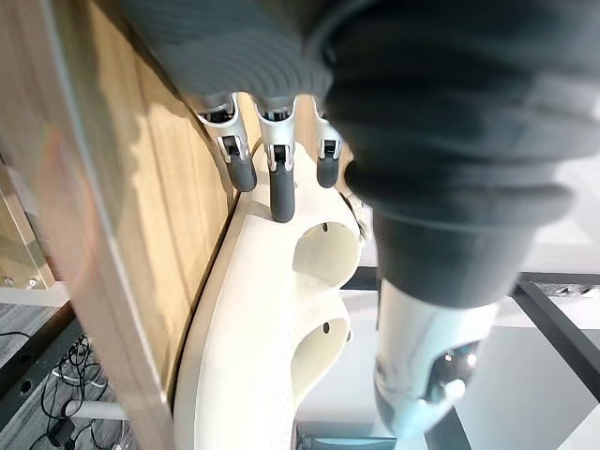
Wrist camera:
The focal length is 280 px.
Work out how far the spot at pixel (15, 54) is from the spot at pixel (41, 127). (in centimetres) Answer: Roughly 0.9 cm
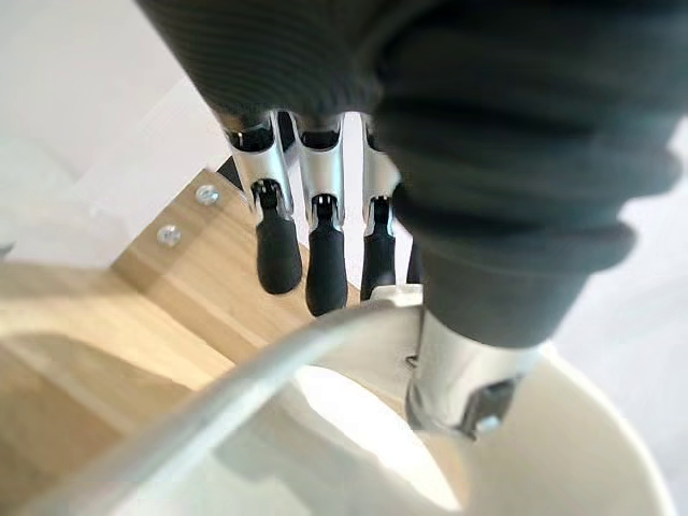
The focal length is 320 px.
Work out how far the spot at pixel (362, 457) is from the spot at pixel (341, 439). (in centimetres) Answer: Roughly 1.1 cm
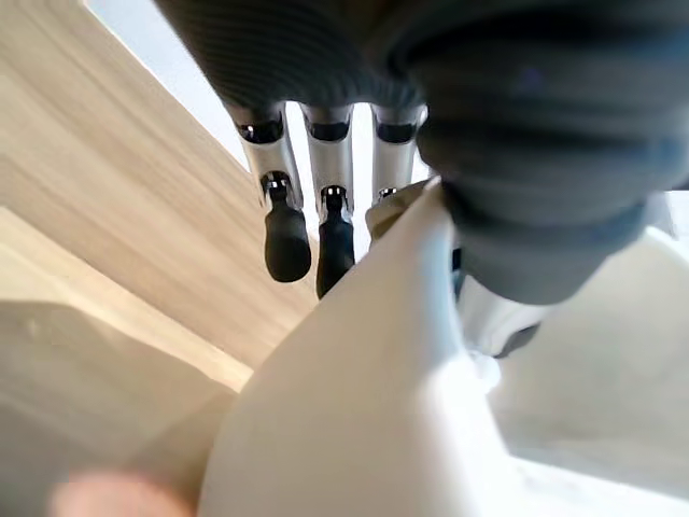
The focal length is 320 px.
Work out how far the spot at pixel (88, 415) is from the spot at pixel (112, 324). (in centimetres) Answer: Roughly 2.7 cm
